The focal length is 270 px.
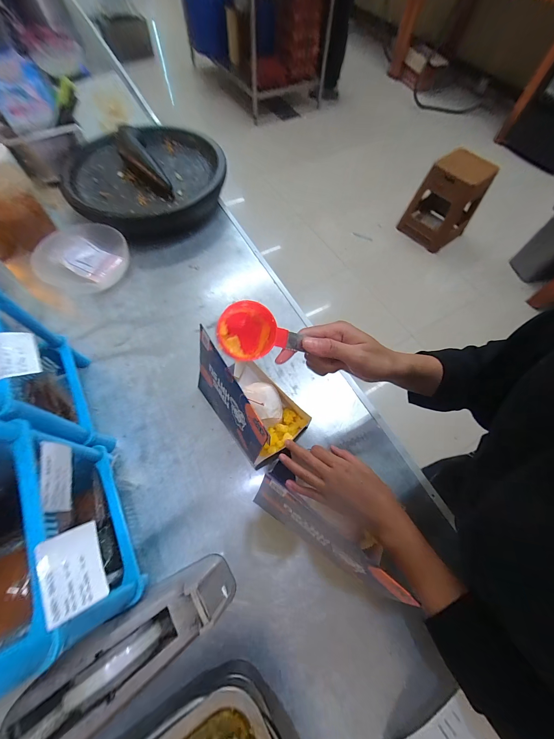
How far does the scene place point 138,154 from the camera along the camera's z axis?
65.9 cm

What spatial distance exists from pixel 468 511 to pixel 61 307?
806 mm

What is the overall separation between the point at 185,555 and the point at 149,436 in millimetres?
182

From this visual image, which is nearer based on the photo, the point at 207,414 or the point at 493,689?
the point at 493,689

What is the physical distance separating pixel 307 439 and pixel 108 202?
2.236ft

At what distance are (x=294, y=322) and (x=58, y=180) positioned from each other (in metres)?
0.678

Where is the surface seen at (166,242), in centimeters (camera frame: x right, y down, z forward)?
(-25.0, -28.6, 61.2)

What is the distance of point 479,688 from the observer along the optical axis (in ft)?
0.863

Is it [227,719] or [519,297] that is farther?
[519,297]

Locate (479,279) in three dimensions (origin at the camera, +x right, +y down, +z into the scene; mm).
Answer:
(1298, -578, 1738)

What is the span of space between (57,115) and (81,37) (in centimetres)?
143.7

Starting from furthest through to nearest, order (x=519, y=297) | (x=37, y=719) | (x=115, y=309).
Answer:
(x=519, y=297) → (x=115, y=309) → (x=37, y=719)

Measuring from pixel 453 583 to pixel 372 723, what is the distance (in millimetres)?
200

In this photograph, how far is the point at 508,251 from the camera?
5.628 ft

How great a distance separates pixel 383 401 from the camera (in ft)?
1.505

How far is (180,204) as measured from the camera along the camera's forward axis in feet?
2.031

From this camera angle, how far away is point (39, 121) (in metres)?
0.671

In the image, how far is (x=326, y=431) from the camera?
0.455 meters

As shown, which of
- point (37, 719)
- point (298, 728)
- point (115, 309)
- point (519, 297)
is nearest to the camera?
point (37, 719)

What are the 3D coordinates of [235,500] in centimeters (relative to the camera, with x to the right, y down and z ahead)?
(-6.3, 19.6, 40.6)

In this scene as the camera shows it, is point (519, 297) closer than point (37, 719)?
No

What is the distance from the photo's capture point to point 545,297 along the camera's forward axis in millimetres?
1574
